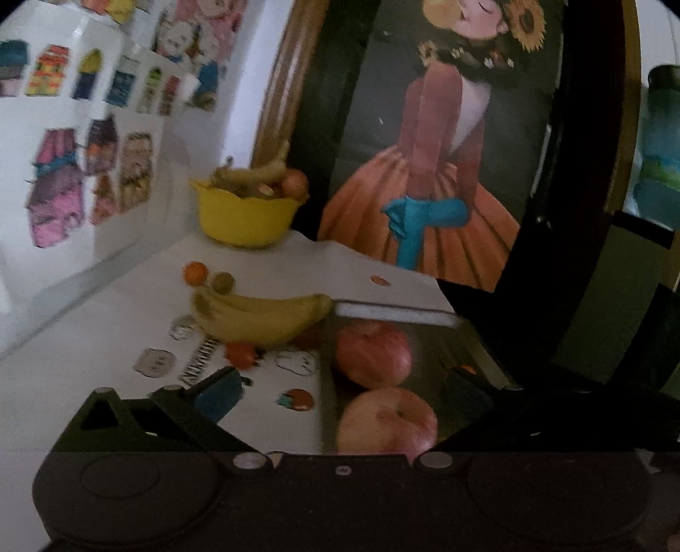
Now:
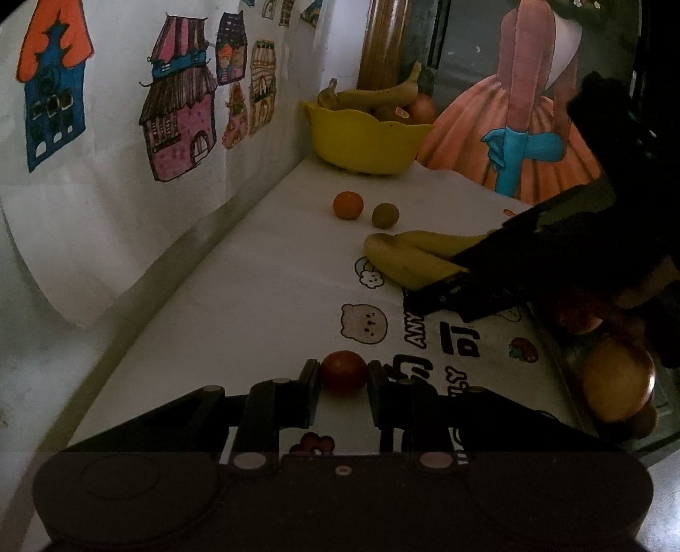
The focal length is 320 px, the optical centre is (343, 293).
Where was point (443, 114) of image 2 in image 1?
[343, 187]
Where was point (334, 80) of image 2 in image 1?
[230, 157]
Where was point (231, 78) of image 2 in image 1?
[99, 170]
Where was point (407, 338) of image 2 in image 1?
[182, 377]
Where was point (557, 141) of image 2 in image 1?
[461, 206]
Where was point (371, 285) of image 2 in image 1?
[178, 337]
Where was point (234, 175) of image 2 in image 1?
[103, 245]
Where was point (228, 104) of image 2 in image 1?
[93, 191]
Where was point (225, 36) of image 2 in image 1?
[92, 138]
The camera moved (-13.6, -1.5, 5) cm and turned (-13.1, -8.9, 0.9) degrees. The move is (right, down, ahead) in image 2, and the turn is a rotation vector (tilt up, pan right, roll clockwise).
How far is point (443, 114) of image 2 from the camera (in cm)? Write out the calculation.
Same point in image 1: (343, 187)
Lens distortion: too large to triangulate
Depth by eye ≈ 69.8 cm
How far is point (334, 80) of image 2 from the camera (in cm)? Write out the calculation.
Same point in image 1: (230, 157)
Lens distortion: too large to triangulate
Depth by eye ≈ 50.4 cm
